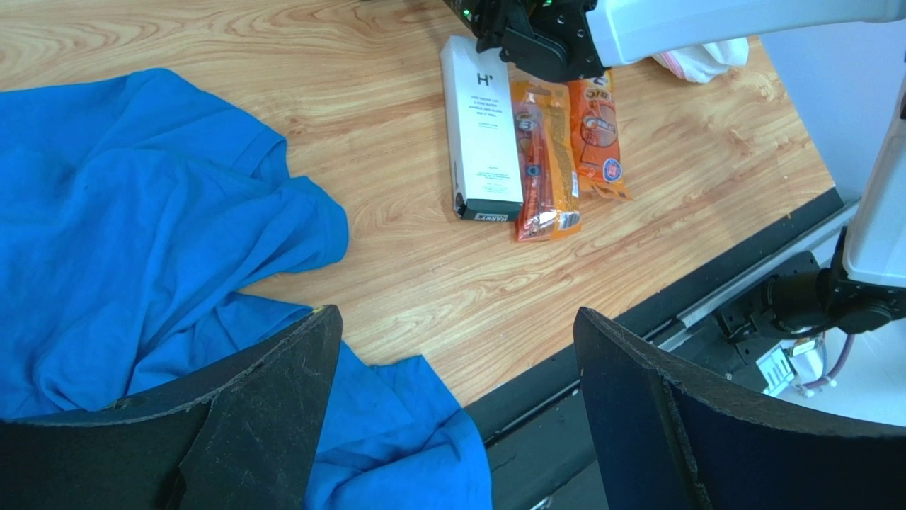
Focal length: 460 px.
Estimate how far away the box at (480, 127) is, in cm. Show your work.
Actual size ≈ 6.1 cm
Edges: (447, 131), (513, 125)
Apparent size = √((513 - 447)² + (131 - 125)²) = 66 px
Distance = focal length · actual size / apparent size = 460 · 6.1 / 66 = 42.5 cm
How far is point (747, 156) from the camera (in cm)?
60.0
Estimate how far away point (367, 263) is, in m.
0.382
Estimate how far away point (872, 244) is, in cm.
38.4
